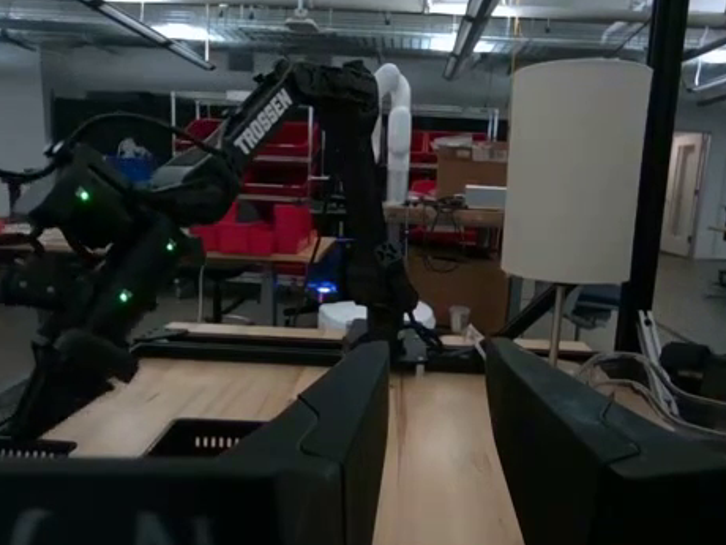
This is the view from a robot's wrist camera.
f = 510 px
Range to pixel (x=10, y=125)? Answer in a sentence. The z-distance from the camera to pixel (x=10, y=125) is 5.03 metres.
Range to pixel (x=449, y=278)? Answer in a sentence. The z-distance from the camera to pixel (x=449, y=278) is 2.33 metres.
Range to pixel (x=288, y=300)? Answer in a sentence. The z-distance from the camera to pixel (x=288, y=300) is 3.18 metres.
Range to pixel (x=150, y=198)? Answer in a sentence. The z-distance from the camera to pixel (x=150, y=198) is 0.46 metres.
